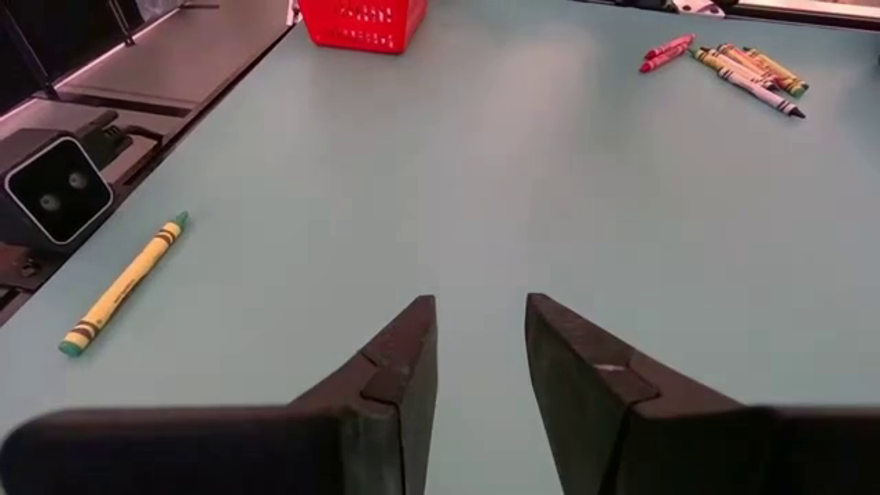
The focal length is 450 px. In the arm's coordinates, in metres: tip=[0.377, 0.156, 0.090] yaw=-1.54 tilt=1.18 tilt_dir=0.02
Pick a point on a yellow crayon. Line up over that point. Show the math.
Yellow crayon: pixel (84, 332)
Where the gripper would land: (457, 465)
Gap right in the image: about -0.164 m
Gap up in the image: about 0.048 m
Image right, in the arm's axes = (cos(yaw), sin(yaw)) = (cos(-1.54), sin(-1.54)) = (0.031, -1.000)
Image up, in the arm's axes = (-sin(yaw), cos(yaw)) = (1.000, 0.031)
Move = gap right * image right + gap up * image up = -0.164 * (0.031, -1.000) + 0.048 * (1.000, 0.031) = (0.043, 0.165) m
Target = tip + move = (0.377, 0.156) + (0.043, 0.165) = (0.420, 0.321) m
Distance to move = sqrt(0.043^2 + 0.165^2) = 0.171 m
Lined up already (within 0.02 m)? 0.171 >= 0.02, so no
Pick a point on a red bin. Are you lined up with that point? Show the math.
Red bin: pixel (362, 25)
Where the gripper would land: (457, 465)
Gap right in the image: about -0.079 m
Gap up in the image: about 0.358 m
Image right, in the arm's axes = (cos(yaw), sin(yaw)) = (cos(-1.54), sin(-1.54)) = (0.031, -1.000)
Image up, in the arm's axes = (-sin(yaw), cos(yaw)) = (1.000, 0.031)
Move = gap right * image right + gap up * image up = -0.079 * (0.031, -1.000) + 0.358 * (1.000, 0.031) = (0.356, 0.090) m
Target = tip + move = (0.377, 0.156) + (0.356, 0.090) = (0.733, 0.246) m
Distance to move = sqrt(0.356^2 + 0.090^2) = 0.367 m
Lined up (within 0.02 m)? 0.367 >= 0.02, so no
